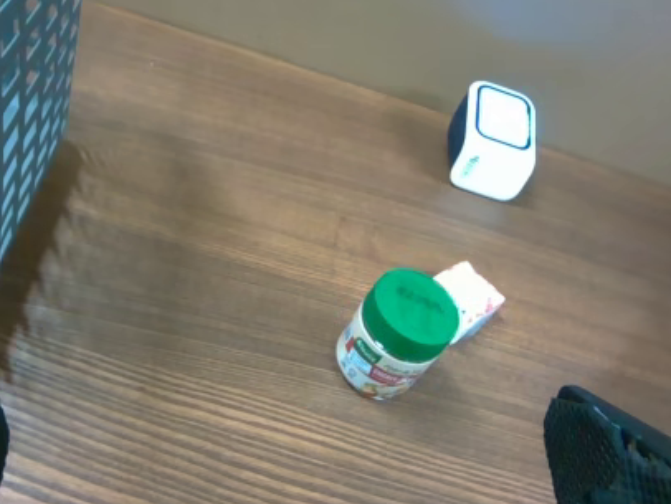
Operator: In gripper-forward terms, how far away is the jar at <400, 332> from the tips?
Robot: Roughly 8.7 in.
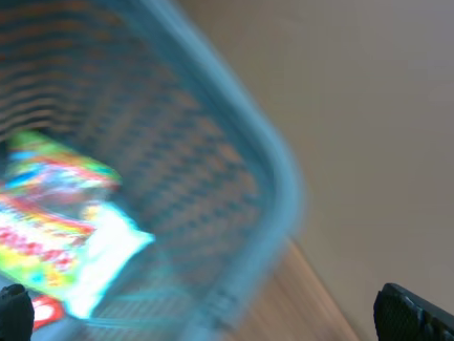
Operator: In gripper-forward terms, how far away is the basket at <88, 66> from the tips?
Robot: Roughly 12.5 in.
